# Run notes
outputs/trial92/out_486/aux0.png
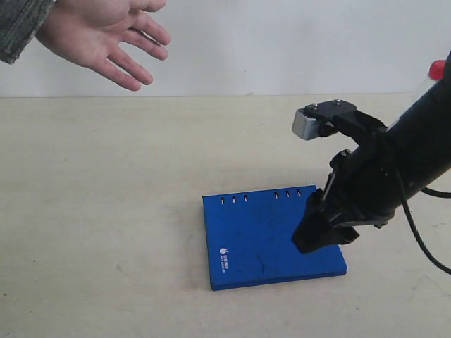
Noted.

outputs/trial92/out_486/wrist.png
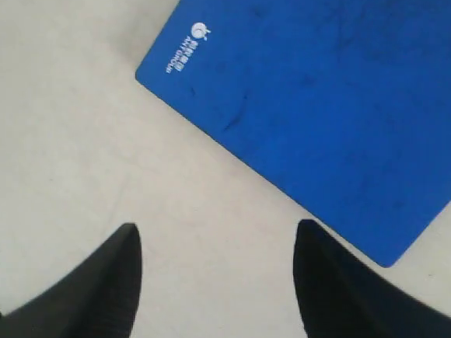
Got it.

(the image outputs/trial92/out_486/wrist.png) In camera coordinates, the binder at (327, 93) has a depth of 0.21 meters.
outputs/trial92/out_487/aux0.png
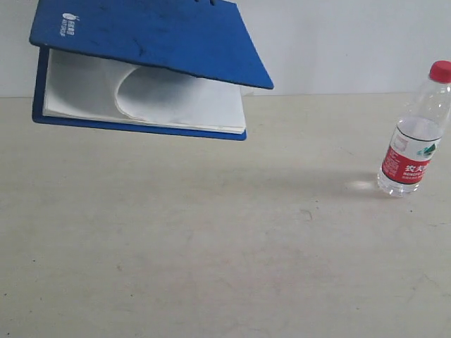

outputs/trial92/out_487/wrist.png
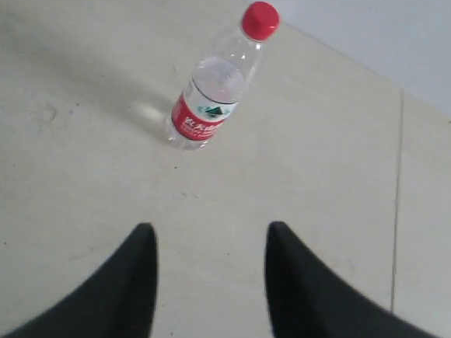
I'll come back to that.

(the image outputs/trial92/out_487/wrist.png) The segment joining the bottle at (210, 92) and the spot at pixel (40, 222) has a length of 0.23 meters.
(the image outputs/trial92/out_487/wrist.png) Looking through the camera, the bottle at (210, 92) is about 0.41 meters away.
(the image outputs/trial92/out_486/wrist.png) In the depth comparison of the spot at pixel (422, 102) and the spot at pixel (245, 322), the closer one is the spot at pixel (422, 102).
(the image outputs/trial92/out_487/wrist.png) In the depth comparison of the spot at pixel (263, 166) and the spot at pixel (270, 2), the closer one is the spot at pixel (263, 166).
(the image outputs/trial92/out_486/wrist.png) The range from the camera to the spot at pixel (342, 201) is 0.22 meters.
